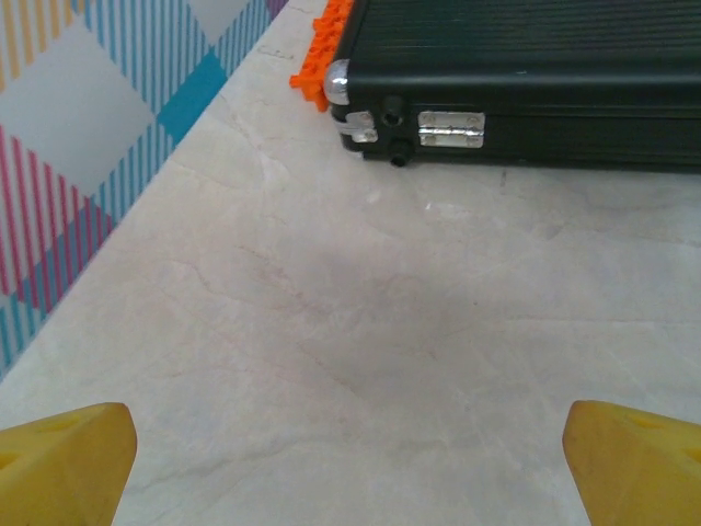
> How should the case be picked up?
Keep it level, grip firmly
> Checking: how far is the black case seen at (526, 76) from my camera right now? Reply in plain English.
Somewhere near 0.187 m.
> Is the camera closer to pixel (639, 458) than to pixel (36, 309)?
Yes
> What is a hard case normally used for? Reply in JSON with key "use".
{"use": "storing and carrying items safely"}
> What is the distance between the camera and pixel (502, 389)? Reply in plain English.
That's 0.188 m.
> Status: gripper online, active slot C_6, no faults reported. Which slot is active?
The active slot is C_6.
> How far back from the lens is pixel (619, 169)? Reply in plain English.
It's roughly 0.215 m from the lens.
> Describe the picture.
A black case with silver metal fittings sits on a pale marbled surface beside an orange plastic piece, with a colourful diamond-patterned material at the left and two yellow gripper fingers at the bottom.
